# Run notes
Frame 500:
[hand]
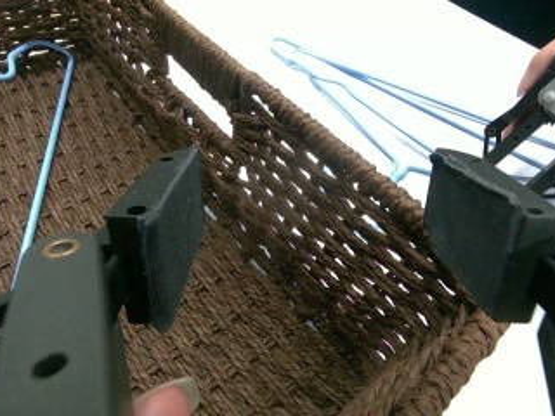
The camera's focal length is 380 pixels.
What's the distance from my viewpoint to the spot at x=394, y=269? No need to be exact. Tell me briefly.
Maybe 15 centimeters.
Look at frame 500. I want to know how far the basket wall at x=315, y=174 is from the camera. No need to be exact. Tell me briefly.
It's 17 centimeters away.
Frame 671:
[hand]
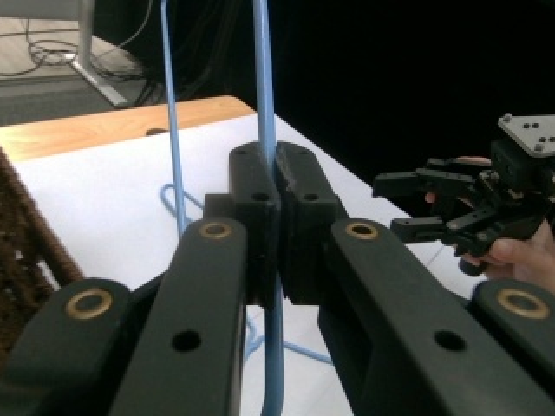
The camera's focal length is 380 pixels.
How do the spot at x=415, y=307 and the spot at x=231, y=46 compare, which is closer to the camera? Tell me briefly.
The spot at x=415, y=307 is closer to the camera.
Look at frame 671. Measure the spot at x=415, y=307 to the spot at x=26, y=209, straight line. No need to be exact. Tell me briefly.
It comes to 25 centimeters.
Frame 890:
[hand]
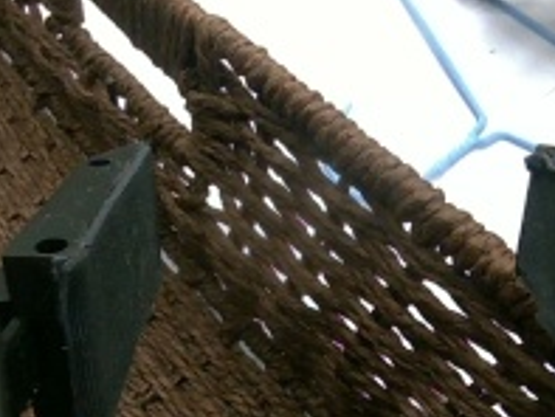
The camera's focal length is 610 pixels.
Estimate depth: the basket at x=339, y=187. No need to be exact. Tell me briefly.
I'd estimate 15 centimeters.
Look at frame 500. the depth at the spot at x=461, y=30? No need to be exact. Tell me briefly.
It's roughly 52 centimeters from the lens.
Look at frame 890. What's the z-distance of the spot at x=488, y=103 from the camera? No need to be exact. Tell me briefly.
33 centimeters or so.
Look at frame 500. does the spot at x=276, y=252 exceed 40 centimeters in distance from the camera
no
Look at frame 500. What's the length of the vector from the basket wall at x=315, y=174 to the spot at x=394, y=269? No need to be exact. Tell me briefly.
roughly 5 centimeters
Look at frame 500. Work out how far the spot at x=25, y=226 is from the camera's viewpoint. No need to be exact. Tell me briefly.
The camera is 24 centimeters from the spot at x=25, y=226.
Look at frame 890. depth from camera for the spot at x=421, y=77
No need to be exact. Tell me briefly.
Around 34 centimeters.
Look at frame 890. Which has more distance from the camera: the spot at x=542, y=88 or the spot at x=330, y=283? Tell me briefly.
That's the spot at x=542, y=88.
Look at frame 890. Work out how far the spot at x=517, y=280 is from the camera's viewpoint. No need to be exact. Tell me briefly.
The depth is 11 centimeters.
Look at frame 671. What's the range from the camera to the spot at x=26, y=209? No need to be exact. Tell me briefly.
23 centimeters from the camera.
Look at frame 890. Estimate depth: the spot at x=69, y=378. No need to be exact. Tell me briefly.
Roughly 8 centimeters from the viewpoint.
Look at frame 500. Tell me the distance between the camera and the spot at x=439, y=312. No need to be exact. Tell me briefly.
Roughly 14 centimeters.
